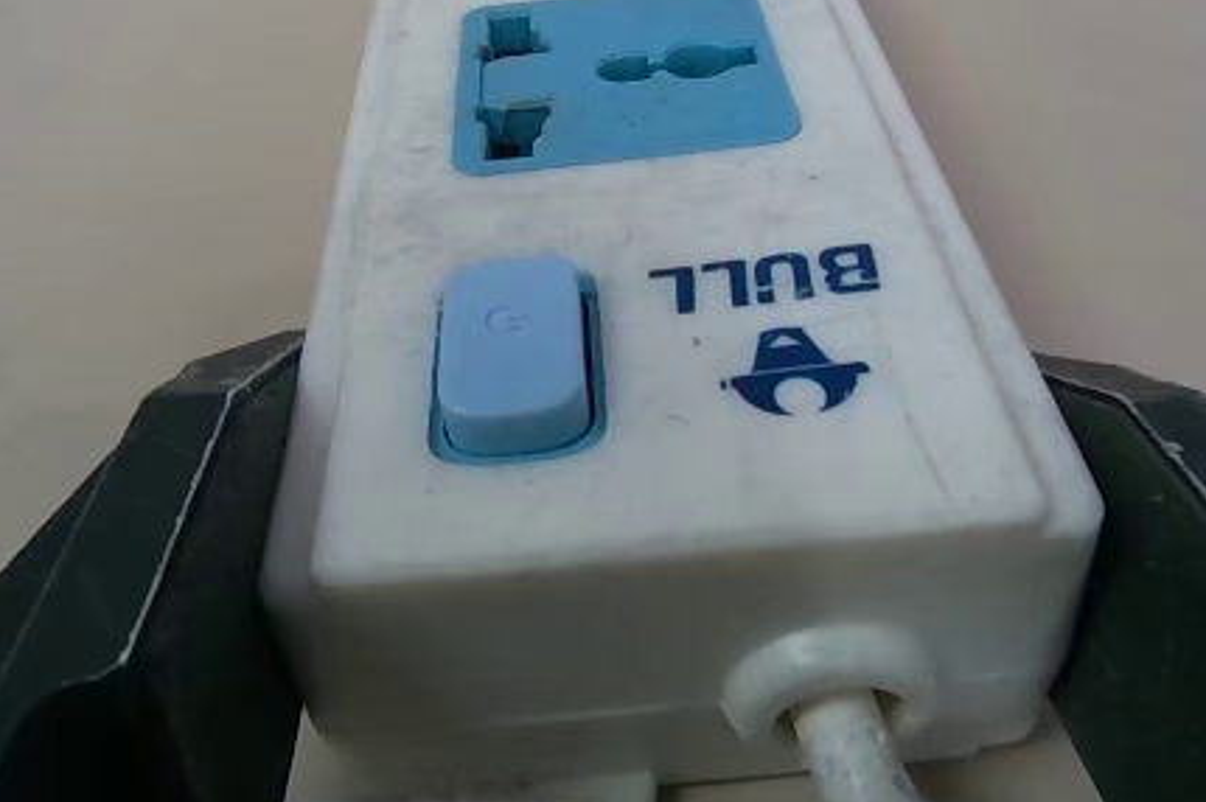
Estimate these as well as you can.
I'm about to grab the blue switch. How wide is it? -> 1.0 centimeters, roughly.
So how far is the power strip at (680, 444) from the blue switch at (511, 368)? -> Roughly 1.3 centimeters.
